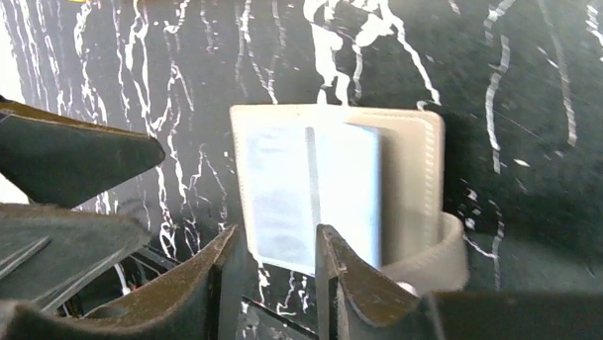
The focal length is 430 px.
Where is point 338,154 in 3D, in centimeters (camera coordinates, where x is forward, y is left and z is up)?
(21.0, -1.8, 0.7)

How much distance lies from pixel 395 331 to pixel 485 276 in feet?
0.549

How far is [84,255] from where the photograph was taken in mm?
164

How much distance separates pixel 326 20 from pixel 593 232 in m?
0.154

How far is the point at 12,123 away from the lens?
0.203 meters

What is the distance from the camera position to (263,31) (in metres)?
0.255

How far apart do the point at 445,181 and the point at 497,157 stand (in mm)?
26

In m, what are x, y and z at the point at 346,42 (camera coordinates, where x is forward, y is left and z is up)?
(0.218, -0.022, 0.064)

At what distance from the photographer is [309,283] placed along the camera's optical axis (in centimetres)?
27.6

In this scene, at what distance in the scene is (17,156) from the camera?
8.32 inches

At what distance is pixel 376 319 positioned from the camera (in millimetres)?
65

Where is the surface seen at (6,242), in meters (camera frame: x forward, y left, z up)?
(0.153, 0.107, -0.026)

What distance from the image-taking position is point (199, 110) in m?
0.318

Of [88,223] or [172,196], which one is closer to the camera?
[88,223]

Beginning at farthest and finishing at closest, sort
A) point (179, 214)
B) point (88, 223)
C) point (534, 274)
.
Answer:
1. point (179, 214)
2. point (534, 274)
3. point (88, 223)

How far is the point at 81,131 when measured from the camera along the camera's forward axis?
0.693ft

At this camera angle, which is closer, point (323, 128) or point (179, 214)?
point (323, 128)

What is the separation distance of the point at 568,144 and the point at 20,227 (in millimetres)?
203

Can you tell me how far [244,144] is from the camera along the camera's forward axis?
26.7 cm

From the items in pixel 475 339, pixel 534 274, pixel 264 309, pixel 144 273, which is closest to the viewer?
pixel 475 339

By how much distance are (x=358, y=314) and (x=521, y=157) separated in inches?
5.15

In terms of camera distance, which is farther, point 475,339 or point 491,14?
point 491,14

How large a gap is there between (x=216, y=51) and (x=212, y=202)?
4.48 inches
